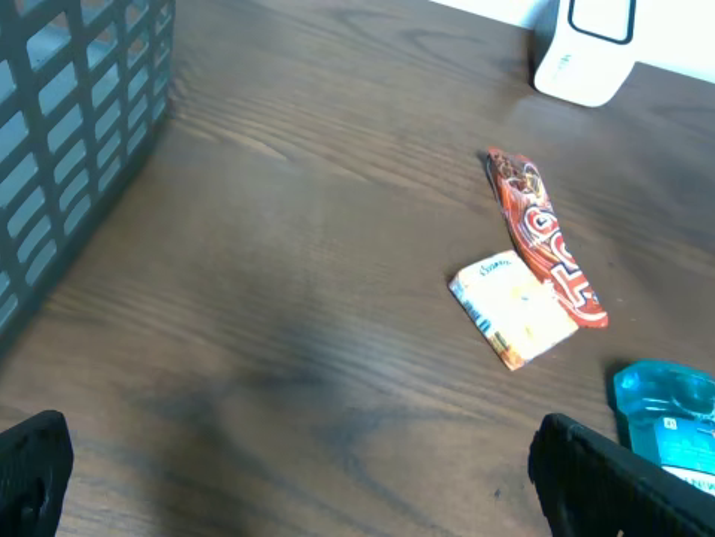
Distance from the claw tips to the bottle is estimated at 332 millimetres.
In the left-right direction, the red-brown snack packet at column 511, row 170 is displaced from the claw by 184 millimetres right.
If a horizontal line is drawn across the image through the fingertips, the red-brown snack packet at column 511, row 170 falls above it.
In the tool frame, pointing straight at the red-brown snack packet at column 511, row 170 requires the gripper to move down.
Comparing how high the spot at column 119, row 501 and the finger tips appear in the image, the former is lower.
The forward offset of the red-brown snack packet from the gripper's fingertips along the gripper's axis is 341 millimetres.
